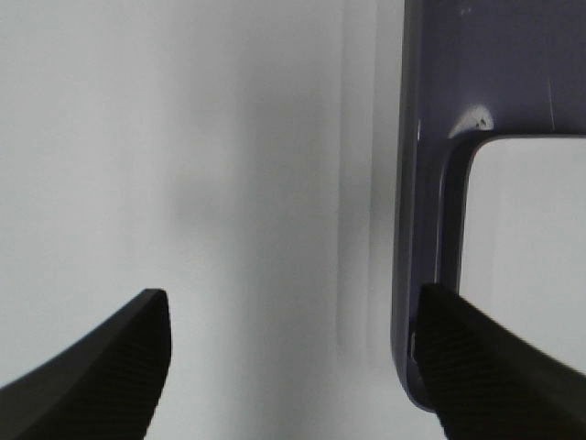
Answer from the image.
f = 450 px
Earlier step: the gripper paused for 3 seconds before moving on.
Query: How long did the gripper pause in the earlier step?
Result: 3 seconds
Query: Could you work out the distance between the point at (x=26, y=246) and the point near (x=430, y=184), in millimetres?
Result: 219 millimeters
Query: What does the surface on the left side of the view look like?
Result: It is a plain, smooth, pale grey surface with some soft shading.
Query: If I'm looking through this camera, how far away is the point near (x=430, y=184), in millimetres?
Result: 258 millimeters
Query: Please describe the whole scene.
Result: A plain pale grey surface fills the left and middle of the view. On the right is part of a dark object with a rounded corner and a flat, pale panel inside its frame. Two dark gripper fingers reach in from the lower corners.
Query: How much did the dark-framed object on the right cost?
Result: The photo can't show its price, so I can't tell.
